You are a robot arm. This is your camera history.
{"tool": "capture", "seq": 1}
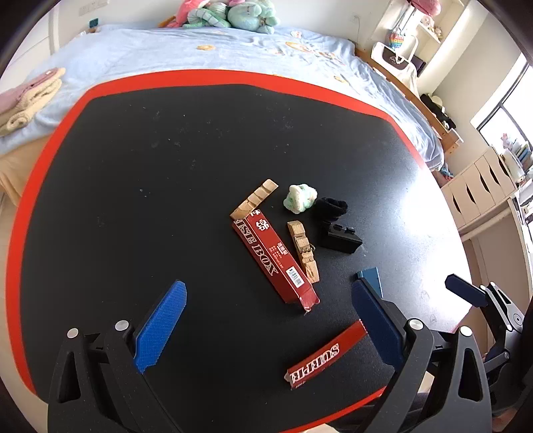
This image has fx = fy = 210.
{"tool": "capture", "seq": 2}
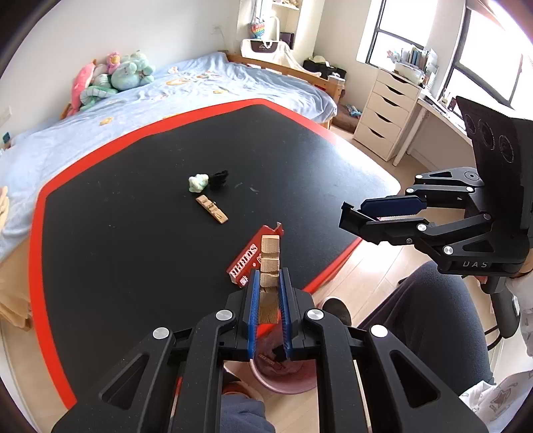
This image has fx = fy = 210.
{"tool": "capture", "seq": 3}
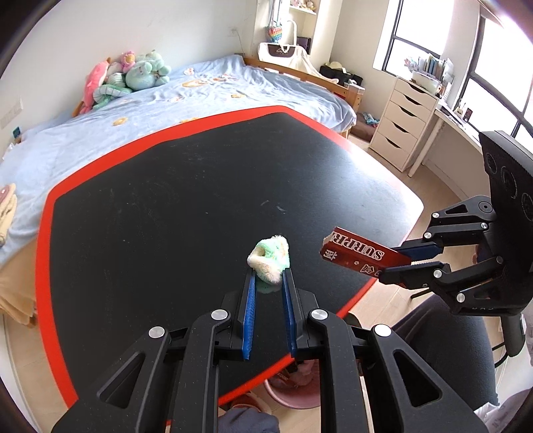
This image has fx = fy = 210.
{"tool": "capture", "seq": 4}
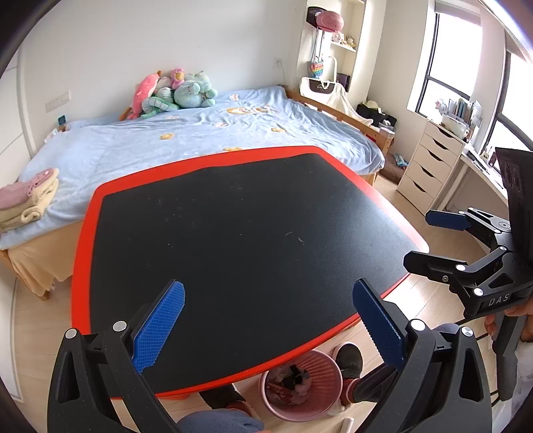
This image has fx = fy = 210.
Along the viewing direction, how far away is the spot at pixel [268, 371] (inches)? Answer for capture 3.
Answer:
Around 6.6 inches.
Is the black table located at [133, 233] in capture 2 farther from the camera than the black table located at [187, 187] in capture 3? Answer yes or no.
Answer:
No.
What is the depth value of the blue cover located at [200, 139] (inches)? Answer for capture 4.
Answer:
Around 30.0 inches.
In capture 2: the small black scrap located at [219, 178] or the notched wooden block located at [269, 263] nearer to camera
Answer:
The notched wooden block.
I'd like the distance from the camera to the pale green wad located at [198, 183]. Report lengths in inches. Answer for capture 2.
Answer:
Around 11.2 inches.
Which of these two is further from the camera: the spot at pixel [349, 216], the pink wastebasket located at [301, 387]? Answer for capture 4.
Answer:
The pink wastebasket located at [301, 387].
